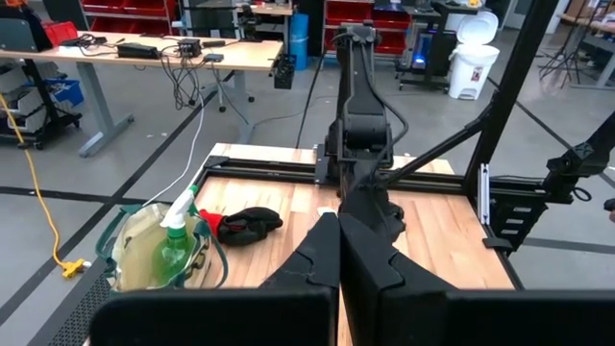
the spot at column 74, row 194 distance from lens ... 211 cm.
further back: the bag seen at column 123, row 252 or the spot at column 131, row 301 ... The bag seen at column 123, row 252.
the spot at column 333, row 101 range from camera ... 365 cm.
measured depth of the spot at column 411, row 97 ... 387 cm.
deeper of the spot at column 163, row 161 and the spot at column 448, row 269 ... The spot at column 163, row 161.
